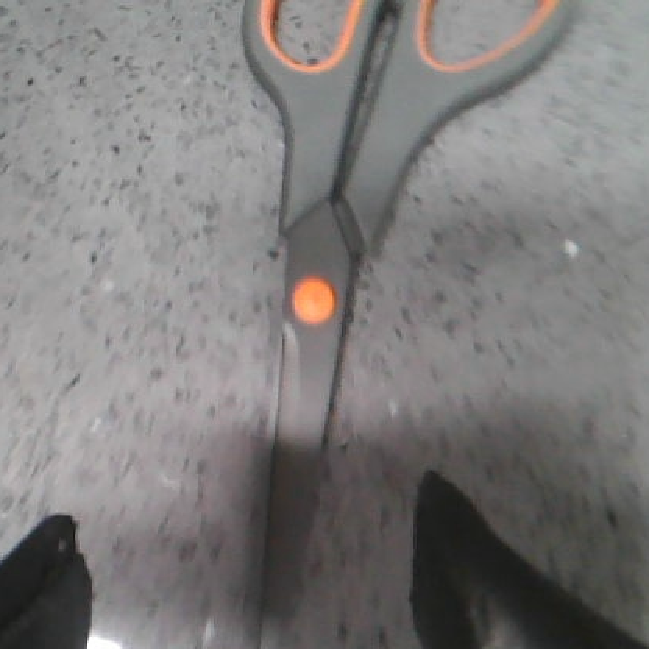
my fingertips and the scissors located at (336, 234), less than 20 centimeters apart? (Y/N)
Y.
